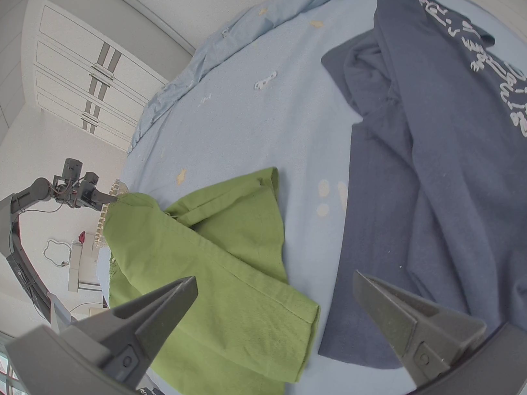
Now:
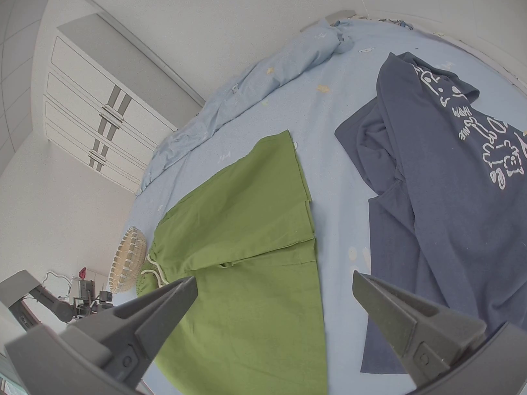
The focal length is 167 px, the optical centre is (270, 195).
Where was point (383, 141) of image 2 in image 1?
[375, 63]
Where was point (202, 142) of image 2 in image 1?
[189, 90]
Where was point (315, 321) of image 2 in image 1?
[268, 273]
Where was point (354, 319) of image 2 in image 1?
[317, 278]
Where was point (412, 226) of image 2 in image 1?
[409, 154]
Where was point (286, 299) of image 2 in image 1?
[238, 243]
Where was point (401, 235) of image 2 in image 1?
[393, 167]
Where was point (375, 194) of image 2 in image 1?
[361, 118]
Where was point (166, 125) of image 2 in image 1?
[158, 79]
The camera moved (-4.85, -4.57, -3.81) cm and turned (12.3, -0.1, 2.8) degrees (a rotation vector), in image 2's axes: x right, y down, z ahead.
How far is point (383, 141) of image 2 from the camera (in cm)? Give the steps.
In image 1: (375, 63)
Lens distortion: too large to triangulate
Depth by eye ≈ 20.6 cm
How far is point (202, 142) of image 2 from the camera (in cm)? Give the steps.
In image 1: (189, 90)
Lens distortion: too large to triangulate
Depth by eye ≈ 68.9 cm
